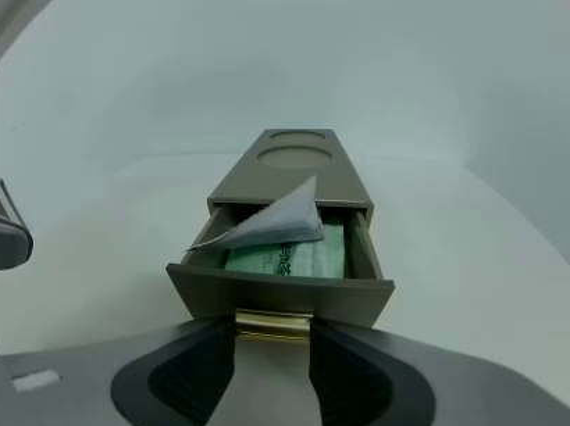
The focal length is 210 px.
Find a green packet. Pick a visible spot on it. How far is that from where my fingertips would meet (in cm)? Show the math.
Where the fingertips would meet: at (263, 314), depth ≈ 10.7 cm
Green packet: at (319, 258), depth ≈ 12.3 cm
Ahead = object depth − fingertip depth = 12.3 − 10.7 = 1.6 cm
Right of the fingertips ≈ 3.2 cm
Down from the fingertips ≈ -2.8 cm
Total distance = √(ahead² + right² + down²) = √(1.6² + 3.2² + (-2.8)²) = 4.5 cm
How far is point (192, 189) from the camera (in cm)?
31.6
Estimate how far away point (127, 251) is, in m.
0.202
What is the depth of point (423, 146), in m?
0.382
